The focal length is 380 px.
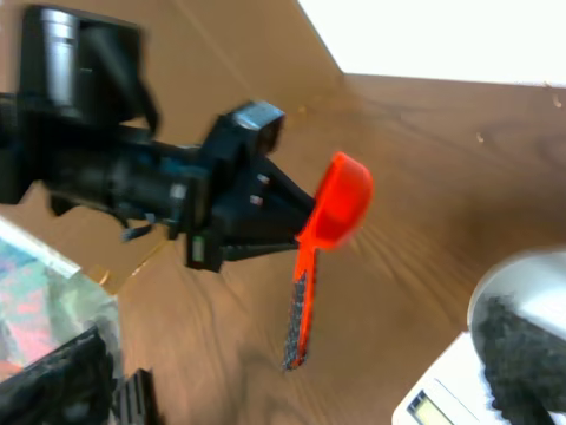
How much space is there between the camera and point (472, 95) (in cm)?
61.3

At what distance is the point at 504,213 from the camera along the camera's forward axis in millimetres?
441

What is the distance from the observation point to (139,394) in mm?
595

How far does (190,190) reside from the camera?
0.226 metres

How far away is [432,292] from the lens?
1.414ft

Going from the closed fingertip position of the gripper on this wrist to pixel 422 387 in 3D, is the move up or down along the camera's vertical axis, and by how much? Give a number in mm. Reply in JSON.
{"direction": "down", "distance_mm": 128}

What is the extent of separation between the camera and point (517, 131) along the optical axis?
50.6 cm

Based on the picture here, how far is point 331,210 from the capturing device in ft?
0.704

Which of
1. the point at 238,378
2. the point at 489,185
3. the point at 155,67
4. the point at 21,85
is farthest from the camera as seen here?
the point at 155,67

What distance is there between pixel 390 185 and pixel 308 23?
1.757ft

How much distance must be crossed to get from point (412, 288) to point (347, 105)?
52.0 cm

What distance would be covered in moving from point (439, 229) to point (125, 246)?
0.748 m

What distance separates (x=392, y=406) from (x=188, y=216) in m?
0.286

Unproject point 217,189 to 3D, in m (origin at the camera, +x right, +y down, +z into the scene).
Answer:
(-0.040, -0.014, 0.236)

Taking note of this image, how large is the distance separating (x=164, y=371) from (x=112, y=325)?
38.0cm

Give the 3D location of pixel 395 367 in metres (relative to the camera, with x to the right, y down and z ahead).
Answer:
(0.118, 0.163, 0.400)

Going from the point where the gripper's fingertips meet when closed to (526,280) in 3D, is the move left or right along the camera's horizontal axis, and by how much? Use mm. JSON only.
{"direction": "right", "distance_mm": 198}

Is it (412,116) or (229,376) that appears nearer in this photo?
(229,376)

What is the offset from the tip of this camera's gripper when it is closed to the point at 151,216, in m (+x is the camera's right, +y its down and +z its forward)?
(-0.086, -0.032, 0.155)

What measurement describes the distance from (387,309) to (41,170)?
1.230 ft

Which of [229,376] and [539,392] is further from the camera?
[229,376]

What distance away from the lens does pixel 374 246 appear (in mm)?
529

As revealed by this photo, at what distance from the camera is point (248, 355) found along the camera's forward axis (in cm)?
54.0

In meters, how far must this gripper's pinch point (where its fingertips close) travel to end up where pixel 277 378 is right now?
0.427

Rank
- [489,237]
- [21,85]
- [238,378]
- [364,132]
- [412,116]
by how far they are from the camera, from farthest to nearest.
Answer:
[364,132] > [412,116] > [238,378] > [489,237] > [21,85]

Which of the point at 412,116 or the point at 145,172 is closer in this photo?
the point at 145,172

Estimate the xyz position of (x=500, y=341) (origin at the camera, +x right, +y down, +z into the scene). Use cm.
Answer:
(4.4, 2.6, 7.7)
